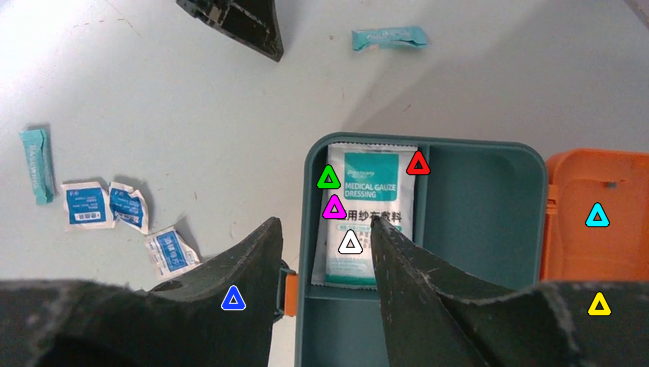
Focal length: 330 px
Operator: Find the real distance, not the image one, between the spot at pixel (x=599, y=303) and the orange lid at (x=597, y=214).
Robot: 12.1 in.
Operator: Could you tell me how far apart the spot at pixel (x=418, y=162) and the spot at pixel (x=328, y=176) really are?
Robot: 2.4 in.
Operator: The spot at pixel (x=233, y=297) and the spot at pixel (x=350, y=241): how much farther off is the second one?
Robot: 5.9 in.
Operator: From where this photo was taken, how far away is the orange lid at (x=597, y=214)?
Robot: 10.5 in.
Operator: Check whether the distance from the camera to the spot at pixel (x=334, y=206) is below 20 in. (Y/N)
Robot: Y.
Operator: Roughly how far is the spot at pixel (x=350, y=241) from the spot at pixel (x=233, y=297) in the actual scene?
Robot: 6.1 in.
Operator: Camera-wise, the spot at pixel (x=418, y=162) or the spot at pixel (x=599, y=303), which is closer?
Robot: The spot at pixel (x=599, y=303).
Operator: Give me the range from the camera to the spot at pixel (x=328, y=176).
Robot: 8.7 in.
